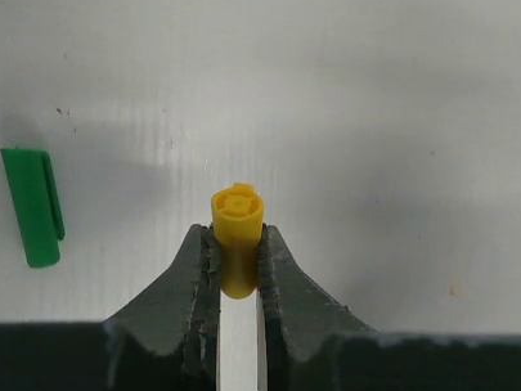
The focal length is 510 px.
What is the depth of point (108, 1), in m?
0.17
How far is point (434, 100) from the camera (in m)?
0.24
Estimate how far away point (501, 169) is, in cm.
26.8
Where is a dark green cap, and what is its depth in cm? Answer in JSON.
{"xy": [28, 169], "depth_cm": 16.5}
